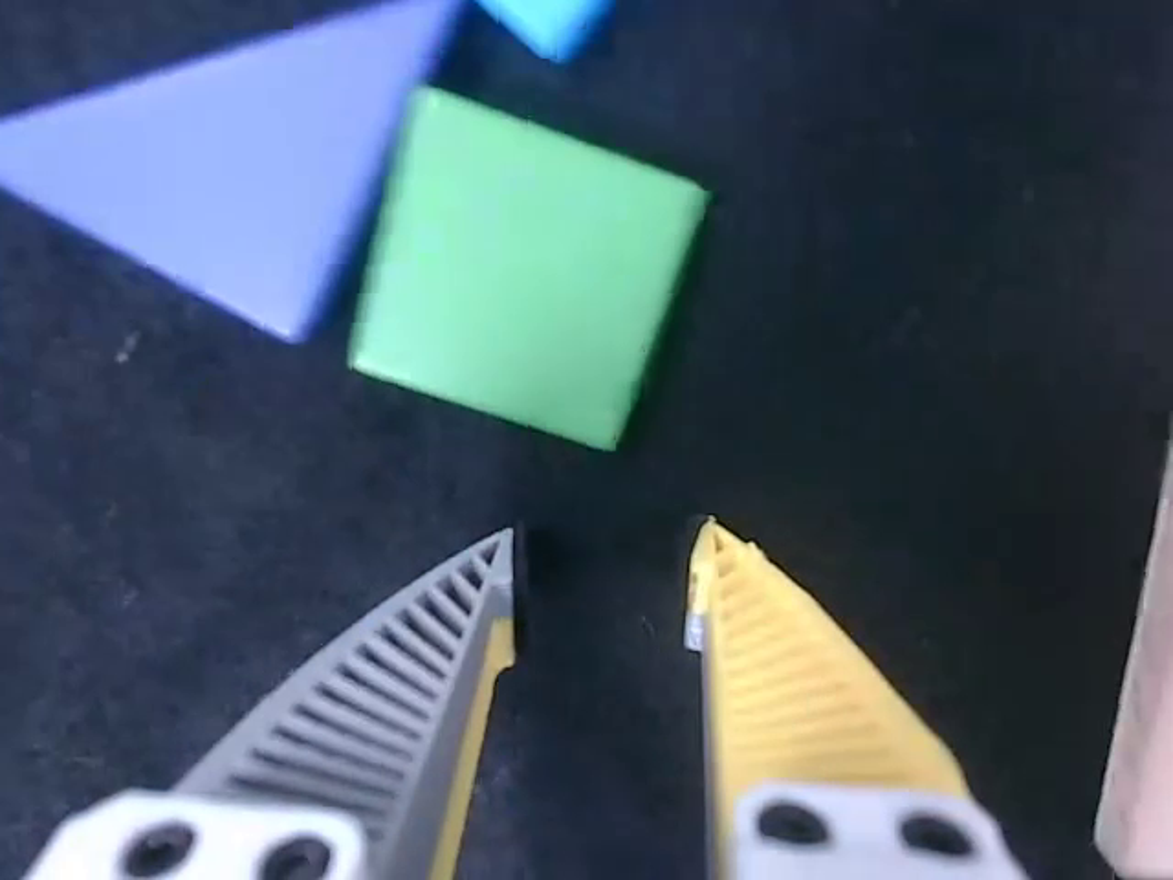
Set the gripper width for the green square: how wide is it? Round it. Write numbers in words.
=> four centimetres
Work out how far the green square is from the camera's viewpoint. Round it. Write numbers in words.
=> ten centimetres
